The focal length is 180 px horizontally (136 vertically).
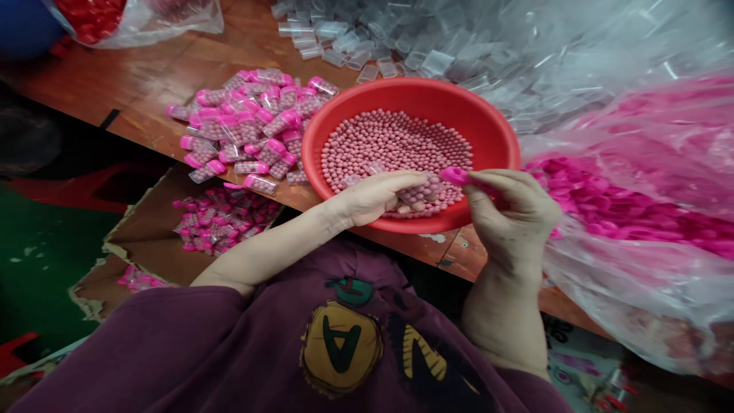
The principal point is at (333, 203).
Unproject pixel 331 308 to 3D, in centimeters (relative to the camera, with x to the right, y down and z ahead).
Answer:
(-0.2, 15.5, 20.2)

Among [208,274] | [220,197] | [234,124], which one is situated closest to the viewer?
[208,274]

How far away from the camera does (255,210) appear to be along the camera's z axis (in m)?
0.732

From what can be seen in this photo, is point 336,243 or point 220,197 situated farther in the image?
point 220,197

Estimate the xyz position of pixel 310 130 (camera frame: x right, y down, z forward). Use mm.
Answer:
(-36, -150, 283)

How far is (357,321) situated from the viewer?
0.642 feet

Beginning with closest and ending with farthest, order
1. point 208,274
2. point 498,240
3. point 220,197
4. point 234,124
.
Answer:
point 498,240 < point 208,274 < point 234,124 < point 220,197

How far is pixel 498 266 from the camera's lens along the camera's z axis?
214mm

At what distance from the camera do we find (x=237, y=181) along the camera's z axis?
389 mm

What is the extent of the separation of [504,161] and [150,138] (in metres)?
0.694

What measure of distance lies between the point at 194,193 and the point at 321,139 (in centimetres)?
63.5

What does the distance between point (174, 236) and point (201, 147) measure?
0.561 meters

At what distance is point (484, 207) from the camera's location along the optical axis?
0.651 feet

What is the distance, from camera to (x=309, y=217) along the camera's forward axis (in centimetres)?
22.0

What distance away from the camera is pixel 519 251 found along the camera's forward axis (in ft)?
0.614

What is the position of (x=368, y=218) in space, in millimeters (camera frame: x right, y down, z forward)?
(45, 25, 230)

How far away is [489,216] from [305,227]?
8.06 inches

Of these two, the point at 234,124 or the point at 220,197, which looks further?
the point at 220,197

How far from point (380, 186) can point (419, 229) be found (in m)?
0.117

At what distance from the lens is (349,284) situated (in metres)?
0.263

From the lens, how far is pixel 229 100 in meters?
0.359

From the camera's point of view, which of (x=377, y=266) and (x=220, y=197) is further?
(x=220, y=197)

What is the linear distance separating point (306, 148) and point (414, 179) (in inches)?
6.63
